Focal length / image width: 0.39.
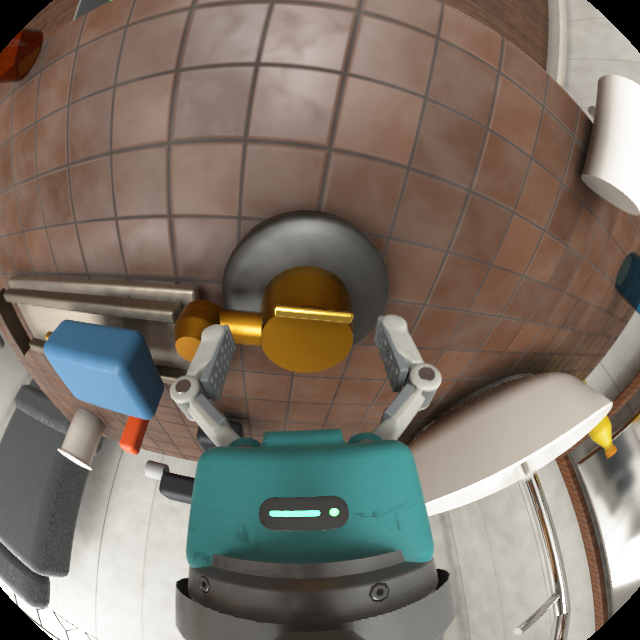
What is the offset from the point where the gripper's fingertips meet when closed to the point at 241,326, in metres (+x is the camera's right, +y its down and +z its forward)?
(-0.035, -0.002, 0.012)

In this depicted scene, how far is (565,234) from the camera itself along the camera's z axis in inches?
5.99

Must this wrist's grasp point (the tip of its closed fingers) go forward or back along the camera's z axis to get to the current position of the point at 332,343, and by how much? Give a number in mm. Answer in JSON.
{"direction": "forward", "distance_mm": 22}

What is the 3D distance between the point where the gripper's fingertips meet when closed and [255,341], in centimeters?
3.2

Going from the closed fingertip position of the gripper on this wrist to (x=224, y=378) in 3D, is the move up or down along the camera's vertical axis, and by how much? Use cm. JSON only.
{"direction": "down", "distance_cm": 2.0}

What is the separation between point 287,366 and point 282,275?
55mm

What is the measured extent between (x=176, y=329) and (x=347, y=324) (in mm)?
92

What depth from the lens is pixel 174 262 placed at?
0.16 meters

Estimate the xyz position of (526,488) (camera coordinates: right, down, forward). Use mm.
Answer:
(409, 334, 295)

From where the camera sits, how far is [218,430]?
0.07 m

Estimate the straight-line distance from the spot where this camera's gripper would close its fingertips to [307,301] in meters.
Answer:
0.02

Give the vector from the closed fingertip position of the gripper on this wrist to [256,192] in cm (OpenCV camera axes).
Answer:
(-3.1, -8.3, 1.7)

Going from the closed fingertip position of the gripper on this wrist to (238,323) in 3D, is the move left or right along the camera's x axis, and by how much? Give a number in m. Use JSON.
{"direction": "left", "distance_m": 0.036}

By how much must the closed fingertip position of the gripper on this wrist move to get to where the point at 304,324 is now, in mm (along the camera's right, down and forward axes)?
(0, -3, 12)

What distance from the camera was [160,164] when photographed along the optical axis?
11.5 centimetres

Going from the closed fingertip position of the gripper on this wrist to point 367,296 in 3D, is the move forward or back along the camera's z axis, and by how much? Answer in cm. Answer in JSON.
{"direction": "forward", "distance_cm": 4.7}

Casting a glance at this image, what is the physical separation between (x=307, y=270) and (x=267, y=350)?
5.2 cm

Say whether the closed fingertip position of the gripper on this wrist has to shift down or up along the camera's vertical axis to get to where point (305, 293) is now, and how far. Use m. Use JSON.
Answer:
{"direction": "up", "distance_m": 0.019}

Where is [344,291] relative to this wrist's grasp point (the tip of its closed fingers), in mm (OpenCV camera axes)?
(23, -22, 29)

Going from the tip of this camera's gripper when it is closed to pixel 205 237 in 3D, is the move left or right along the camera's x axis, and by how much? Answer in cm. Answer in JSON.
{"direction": "left", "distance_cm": 6.9}
